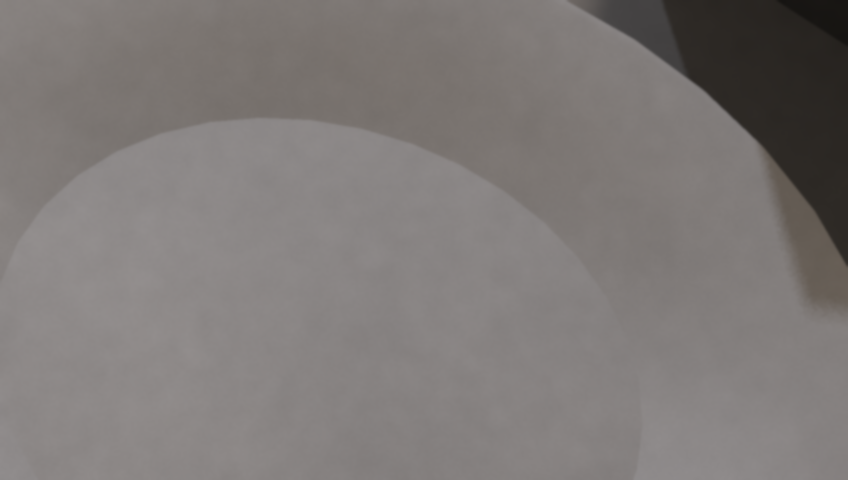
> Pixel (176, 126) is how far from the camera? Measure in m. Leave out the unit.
0.518
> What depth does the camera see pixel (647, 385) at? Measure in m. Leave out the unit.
0.498
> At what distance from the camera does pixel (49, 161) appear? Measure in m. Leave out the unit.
0.499
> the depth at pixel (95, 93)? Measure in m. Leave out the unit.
0.513
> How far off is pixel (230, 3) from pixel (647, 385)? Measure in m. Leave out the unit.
0.140
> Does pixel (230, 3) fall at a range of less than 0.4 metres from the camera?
No.
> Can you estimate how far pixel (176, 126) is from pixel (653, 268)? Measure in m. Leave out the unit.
0.118
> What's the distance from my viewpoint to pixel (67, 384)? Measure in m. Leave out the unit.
0.461
